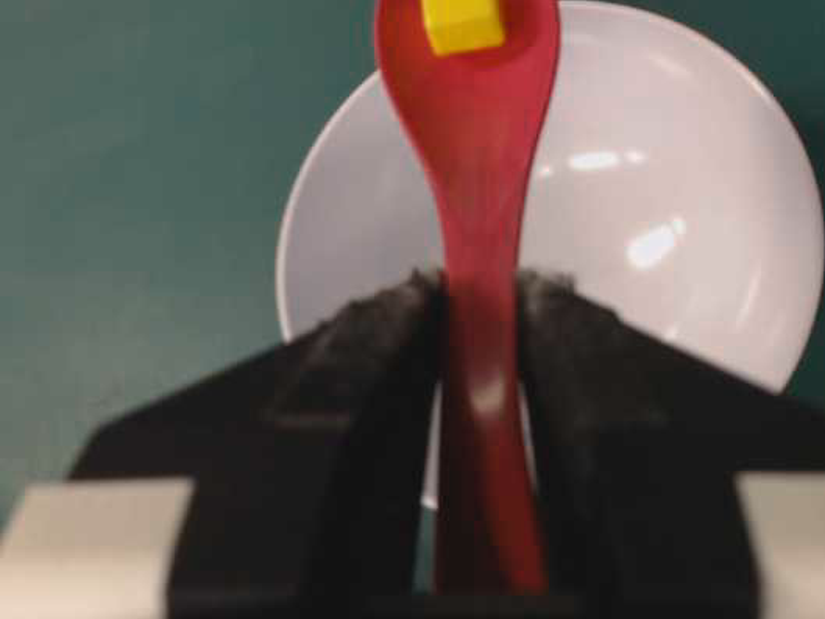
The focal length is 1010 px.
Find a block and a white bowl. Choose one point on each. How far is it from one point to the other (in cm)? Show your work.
Block: pixel (462, 16), depth ≈ 17.3 cm
White bowl: pixel (674, 198), depth ≈ 32.7 cm
Offset across the image ≈ 6.7 cm
Depth offset = 32.7 − 17.3 = 15.4 cm
Total distance = √(offset across the image² + depth offset²) = √(6.7² + 15.4²) = 16.8 cm
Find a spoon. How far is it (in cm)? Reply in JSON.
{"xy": [473, 106], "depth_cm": 17.5}
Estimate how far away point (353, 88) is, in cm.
39.4
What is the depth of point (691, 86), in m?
0.302
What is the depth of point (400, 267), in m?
0.331
